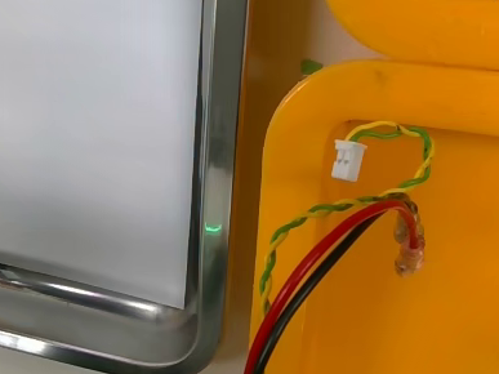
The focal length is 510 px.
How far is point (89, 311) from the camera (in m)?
0.25
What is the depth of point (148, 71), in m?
0.20
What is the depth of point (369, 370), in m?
0.23
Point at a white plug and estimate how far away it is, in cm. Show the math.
Position in the image: (348, 163)
Edges: (344, 180), (351, 142)
Apparent size = sqrt((351 - 344)^2 + (180 - 142)^2) = 39 px
Physical size: about 1.0 cm
Depth = focal length * physical size / apparent size = 510 * 1.0 / 39 = 13.1 cm
